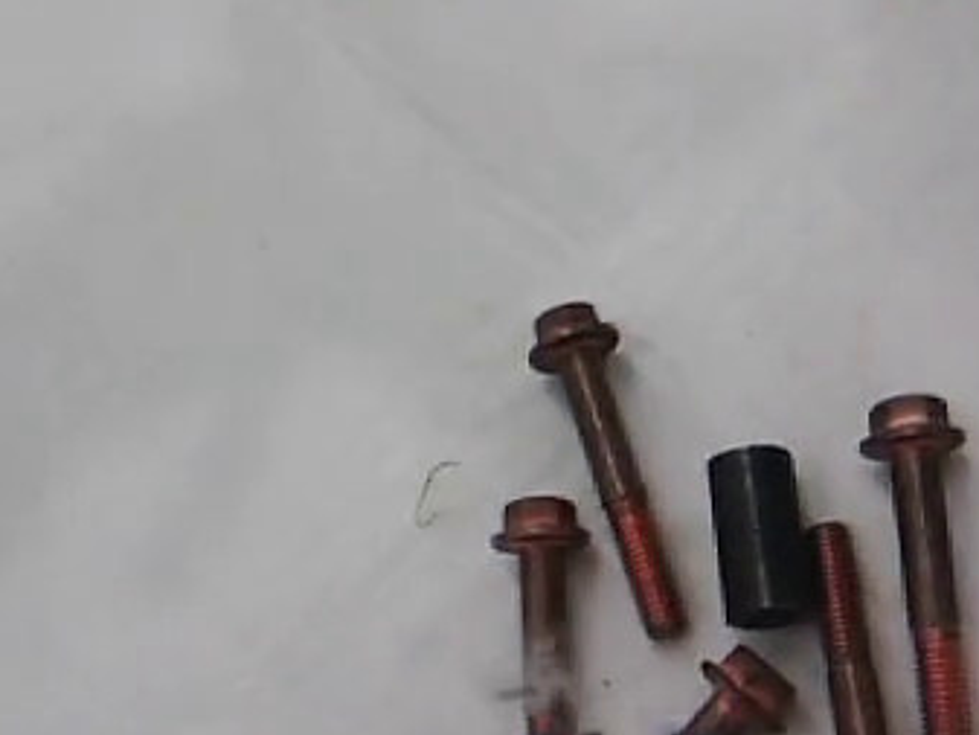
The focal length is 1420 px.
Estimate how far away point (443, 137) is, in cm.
34.0
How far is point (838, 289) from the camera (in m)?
0.30
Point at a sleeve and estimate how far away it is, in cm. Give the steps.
Pixel: (765, 533)
Opposite edges: (752, 445), (774, 629)
Size in the image = √((774 − 752)² + (629 − 445)²) = 185 px
Real size ≈ 3.7 cm
Distance from the camera = focal length × real size / size in the image = 1420 × 3.7 / 185 = 28.4 cm
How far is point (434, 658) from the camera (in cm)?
30.1
